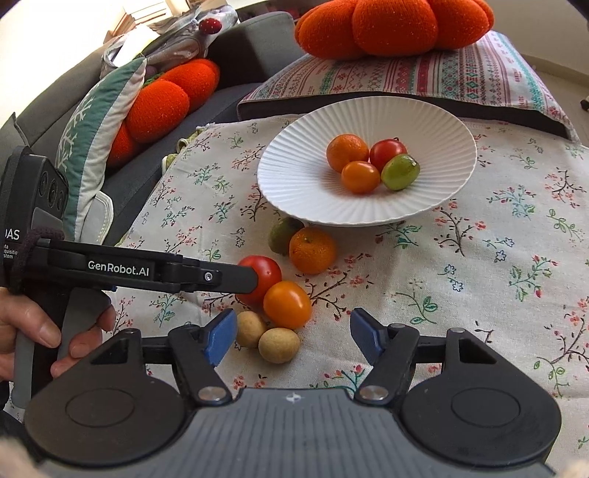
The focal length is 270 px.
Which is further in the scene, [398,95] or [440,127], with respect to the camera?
[398,95]

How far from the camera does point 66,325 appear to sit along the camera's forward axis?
0.391 feet

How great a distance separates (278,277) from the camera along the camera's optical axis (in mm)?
212

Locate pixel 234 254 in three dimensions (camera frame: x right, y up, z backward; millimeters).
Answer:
(-56, -5, -267)

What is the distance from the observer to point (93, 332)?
0.443ft

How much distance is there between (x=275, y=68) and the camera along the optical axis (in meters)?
0.58

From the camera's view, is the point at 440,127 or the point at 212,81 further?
the point at 212,81

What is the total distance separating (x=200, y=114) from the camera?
0.52 m

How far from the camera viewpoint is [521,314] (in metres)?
0.14

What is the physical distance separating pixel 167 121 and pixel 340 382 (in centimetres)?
53.9

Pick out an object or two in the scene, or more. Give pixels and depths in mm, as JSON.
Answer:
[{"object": "floral cloth", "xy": [479, 257], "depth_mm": 175}, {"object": "orange tomato", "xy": [287, 304], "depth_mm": 185}, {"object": "red tomato", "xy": [387, 153], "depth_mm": 232}, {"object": "green fruit", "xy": [400, 172], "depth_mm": 210}, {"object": "white ridged plate", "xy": [295, 177], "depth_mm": 268}, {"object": "mandarin", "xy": [347, 152], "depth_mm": 245}]

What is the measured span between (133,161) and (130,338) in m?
0.55

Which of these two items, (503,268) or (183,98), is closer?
(503,268)

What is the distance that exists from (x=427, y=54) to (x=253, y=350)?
448mm

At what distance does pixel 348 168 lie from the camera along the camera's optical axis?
238 millimetres

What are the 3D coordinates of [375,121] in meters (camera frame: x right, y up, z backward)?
(0.099, 0.150, -0.286)

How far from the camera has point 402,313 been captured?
6.83 inches

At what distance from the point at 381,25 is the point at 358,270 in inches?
12.19
